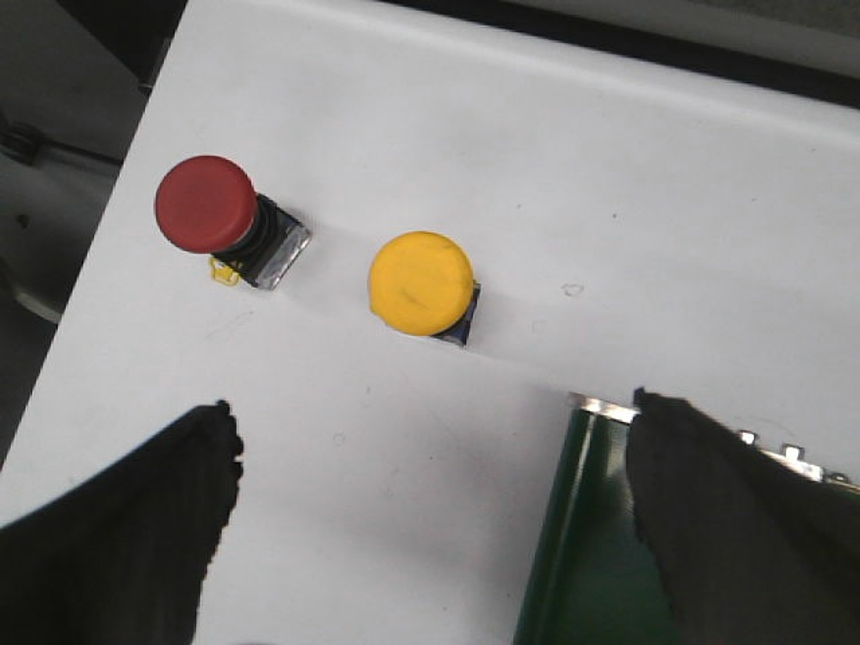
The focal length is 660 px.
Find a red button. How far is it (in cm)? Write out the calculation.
Position in the image: (204, 198)
Opposite edges: (155, 204), (255, 204)
Apparent size = 255 - 155 = 100 px
Physical size: about 3.8 cm
Distance from the camera = focal length * physical size / apparent size = 660 * 3.8 / 100 = 25.1 cm
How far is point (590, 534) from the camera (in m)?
0.22
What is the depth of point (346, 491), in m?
0.29
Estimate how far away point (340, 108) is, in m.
0.33
